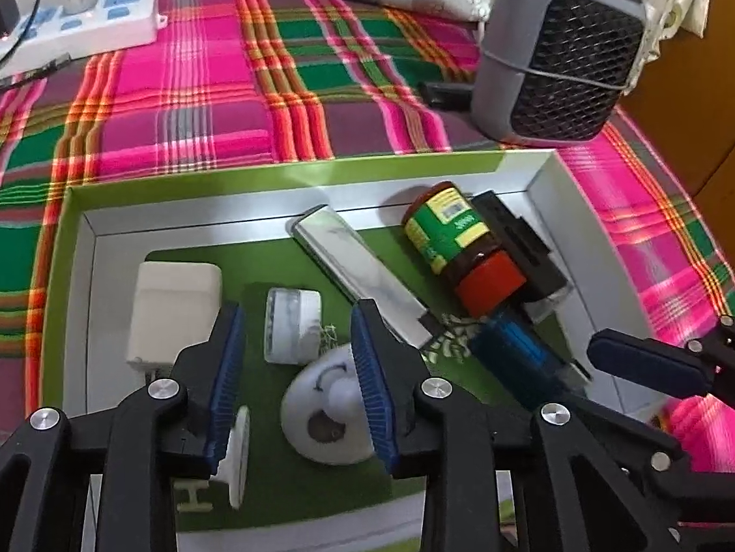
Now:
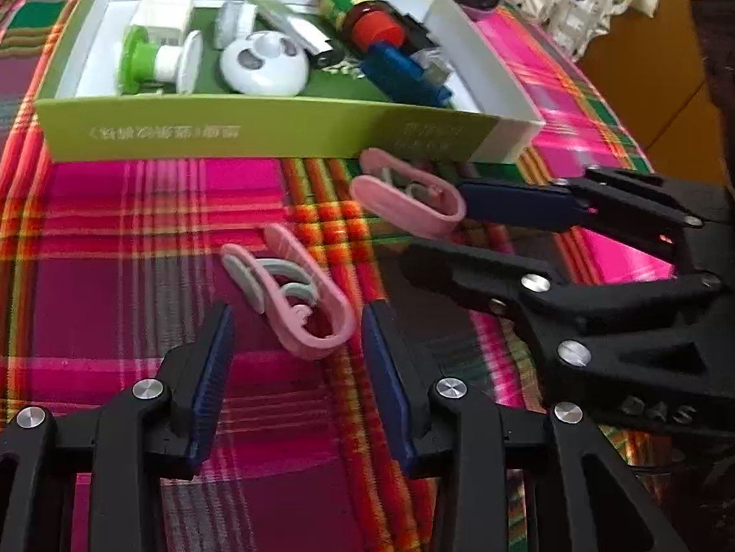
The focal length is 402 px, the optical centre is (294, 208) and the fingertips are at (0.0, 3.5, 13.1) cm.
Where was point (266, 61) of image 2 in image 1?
[347, 426]
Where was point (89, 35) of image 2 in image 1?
[79, 329]
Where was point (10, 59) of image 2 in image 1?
out of view
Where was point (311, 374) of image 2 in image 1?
out of view
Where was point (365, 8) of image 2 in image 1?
[478, 253]
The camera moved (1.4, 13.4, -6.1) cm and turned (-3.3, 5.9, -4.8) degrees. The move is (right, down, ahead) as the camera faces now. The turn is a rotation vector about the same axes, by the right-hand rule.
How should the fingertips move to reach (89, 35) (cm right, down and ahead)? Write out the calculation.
Same point in image 1: (79, 329)
Lens distortion: too large to triangulate
Estimated depth ≈ 18.8 cm
Right of the camera ≈ -11.4 cm
Down from the camera ≈ -9.6 cm
From the fingertips = (right, down, depth) − fingertips = (-11.4, -9.6, 18.8) − (0.0, 3.5, 13.1) = (-11.4, -13.1, 5.7) cm
Between the fingers? no
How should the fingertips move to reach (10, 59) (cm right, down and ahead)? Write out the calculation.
Same point in image 1: out of view, so can't triangulate
Estimated depth ≈ 18.0 cm
Right of the camera ≈ -16.6 cm
Down from the camera ≈ -8.7 cm
From the fingertips = (right, down, depth) − fingertips = (-16.6, -8.7, 18.0) − (0.0, 3.5, 13.1) = (-16.6, -12.2, 4.9) cm
Between the fingers? no
